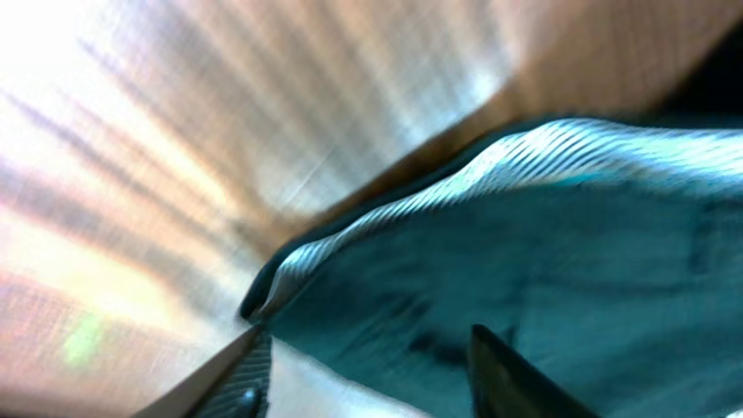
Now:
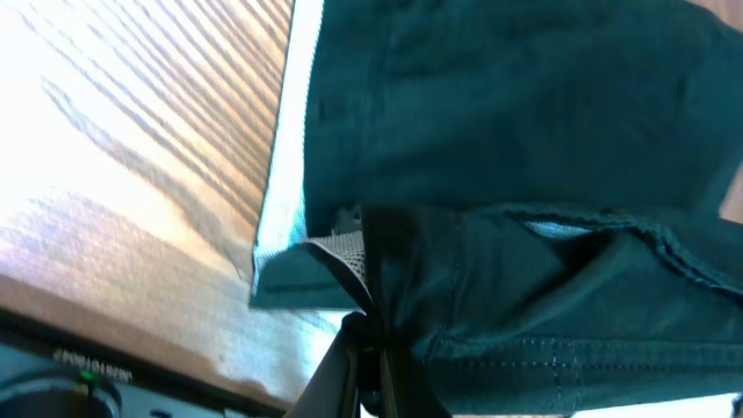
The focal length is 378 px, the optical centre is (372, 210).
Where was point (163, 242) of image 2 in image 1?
[148, 331]
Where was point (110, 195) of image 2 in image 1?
[35, 271]
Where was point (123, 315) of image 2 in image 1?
[87, 400]
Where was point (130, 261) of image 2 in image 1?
[91, 352]
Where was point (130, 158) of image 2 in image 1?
[69, 215]
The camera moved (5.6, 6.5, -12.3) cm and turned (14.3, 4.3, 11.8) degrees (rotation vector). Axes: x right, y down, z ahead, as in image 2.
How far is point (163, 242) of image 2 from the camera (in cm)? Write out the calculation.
In image 1: (148, 331)
Lens distortion: small
Without the rotation = (148, 331) rotated by (-14.3, -4.3, -11.8) degrees = (118, 515)
Shift in y = 515 - 242 = 273 px
Pixels from centre = 515 - 210 = 305 px
Depth = (focal length * move down - pixels from centre * move ahead) / shift = (378 * 6.5 - 305 * (-12.3)) / 273 = (2457 - (-3751.5)) / 273 = 6208.5 / 273 = 22.7 cm
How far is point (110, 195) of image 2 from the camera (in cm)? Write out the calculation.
In image 1: (35, 271)
Lens distortion: small
Without the rotation = (35, 271) rotated by (-14.3, -4.3, -11.8) degrees = (-26, 470)
Shift in y = 470 - 195 = 275 px
Pixels from centre = 470 - 210 = 260 px
Depth = (focal length * move down - pixels from centre * move ahead) / shift = (378 * 6.5 - 260 * (-12.3)) / 275 = (2457 - (-3198)) / 275 = 5655 / 275 = 20.6 cm
